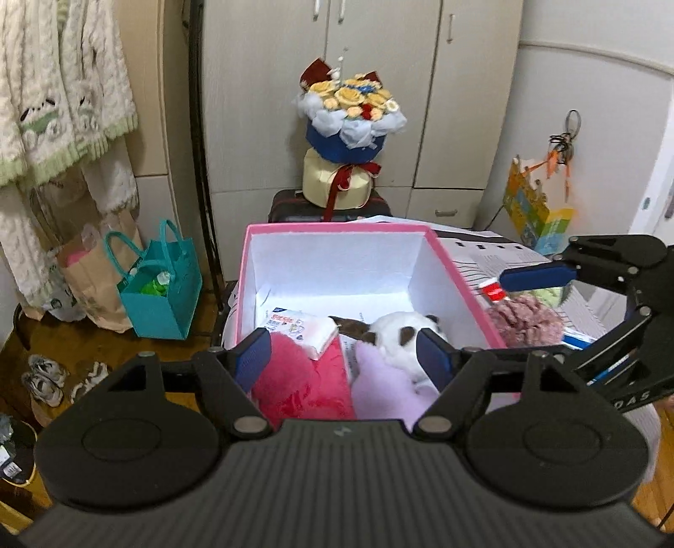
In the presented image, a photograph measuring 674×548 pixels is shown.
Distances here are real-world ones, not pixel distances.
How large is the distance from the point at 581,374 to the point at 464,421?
4.09 inches

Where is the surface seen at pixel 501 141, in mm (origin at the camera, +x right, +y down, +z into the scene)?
(654, -479, 1089)

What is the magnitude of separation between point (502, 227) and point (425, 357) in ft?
3.840

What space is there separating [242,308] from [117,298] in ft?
2.847

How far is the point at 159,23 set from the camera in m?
0.664

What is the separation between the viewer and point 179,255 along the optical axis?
0.971 metres

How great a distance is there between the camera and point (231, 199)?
3.280ft

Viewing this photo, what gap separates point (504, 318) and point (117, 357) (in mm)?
1265

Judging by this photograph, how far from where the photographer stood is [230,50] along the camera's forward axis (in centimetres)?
71.1

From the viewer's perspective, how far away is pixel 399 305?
0.406 metres

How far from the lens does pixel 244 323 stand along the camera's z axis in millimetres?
254

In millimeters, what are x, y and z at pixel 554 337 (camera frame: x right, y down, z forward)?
(275, 99, 327)

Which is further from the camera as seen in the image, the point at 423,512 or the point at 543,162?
the point at 543,162

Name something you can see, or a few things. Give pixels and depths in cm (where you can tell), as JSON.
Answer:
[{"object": "paper bag", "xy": [90, 282], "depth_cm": 74.8}, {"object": "pink box", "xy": [464, 290], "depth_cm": 29.0}, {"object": "tissue pack", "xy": [301, 326], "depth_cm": 31.8}, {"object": "teal bag", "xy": [162, 290]}, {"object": "lilac plush", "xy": [383, 384], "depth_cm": 26.3}, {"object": "flower bouquet", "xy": [349, 113], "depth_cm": 65.5}]

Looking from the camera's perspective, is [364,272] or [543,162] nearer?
[364,272]

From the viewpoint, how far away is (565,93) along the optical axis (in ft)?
2.351

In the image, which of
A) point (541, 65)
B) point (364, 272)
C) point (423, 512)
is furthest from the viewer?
point (541, 65)

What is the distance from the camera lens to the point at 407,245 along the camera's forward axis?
1.216 ft
